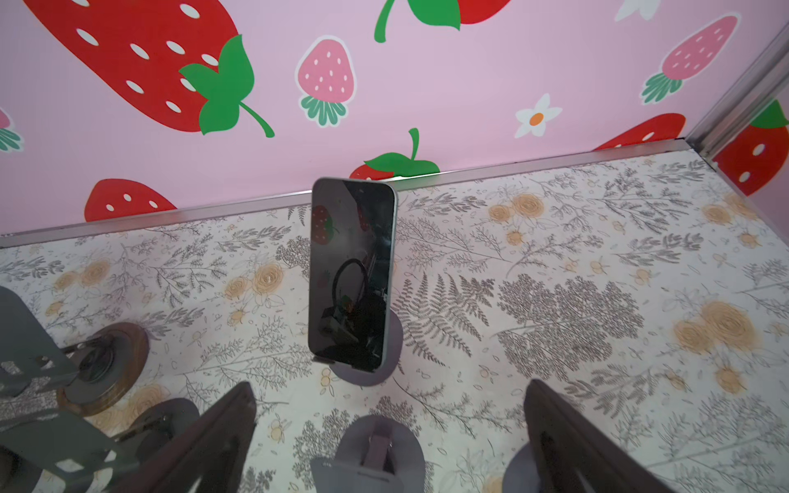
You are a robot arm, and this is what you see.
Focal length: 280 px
| claw tip to the phone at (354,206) distance | 14.3 cm |
